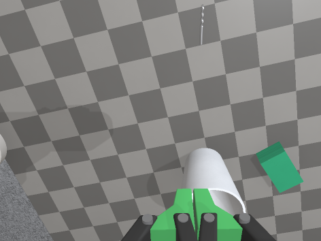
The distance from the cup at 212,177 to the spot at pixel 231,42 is seven inches.
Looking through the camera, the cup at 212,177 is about fifteen inches away.
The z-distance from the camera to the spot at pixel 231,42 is fifteen inches.
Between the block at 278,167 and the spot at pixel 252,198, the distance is four inches.
